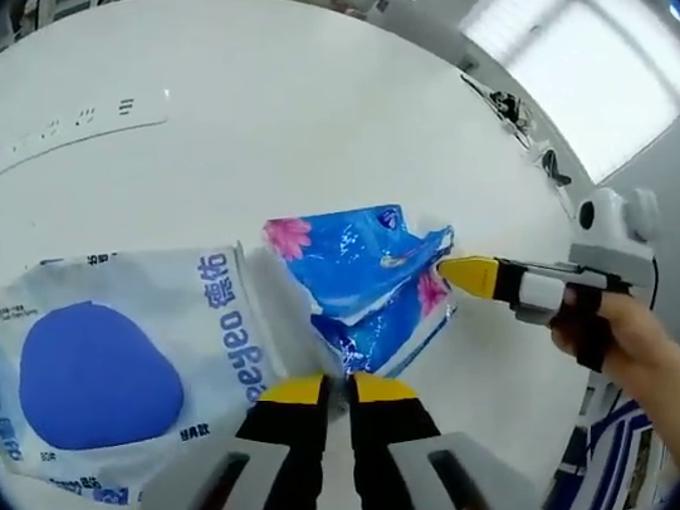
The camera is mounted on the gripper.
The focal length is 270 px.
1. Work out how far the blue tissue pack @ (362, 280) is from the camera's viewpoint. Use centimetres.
About 13.0 cm.
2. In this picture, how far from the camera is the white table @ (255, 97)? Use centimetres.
About 21.2 cm from the camera.
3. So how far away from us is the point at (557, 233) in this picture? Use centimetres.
That's 50.0 cm.
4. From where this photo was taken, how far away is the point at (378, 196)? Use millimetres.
Maybe 222 mm.
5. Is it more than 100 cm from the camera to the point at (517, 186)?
no
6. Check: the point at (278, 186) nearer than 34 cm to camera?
yes
